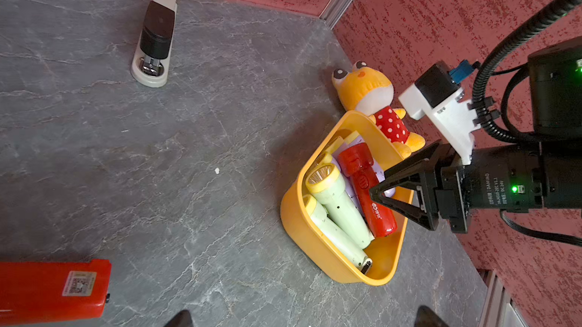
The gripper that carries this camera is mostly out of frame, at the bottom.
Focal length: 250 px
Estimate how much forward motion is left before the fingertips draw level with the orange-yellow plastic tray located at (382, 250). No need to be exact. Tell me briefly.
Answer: I'd say 0.20m.
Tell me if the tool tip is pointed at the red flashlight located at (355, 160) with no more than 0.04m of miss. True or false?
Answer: false
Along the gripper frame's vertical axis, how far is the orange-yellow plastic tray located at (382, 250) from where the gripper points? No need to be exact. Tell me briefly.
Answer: It's 0.15m down in the gripper's frame.
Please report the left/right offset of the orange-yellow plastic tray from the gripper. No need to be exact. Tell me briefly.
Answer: 0.11m to the right.
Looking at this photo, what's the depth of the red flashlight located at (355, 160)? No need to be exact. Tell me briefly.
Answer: 0.34m, roughly.
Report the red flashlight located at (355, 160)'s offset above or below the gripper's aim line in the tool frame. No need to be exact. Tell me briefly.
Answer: You'd move 0.05m down.
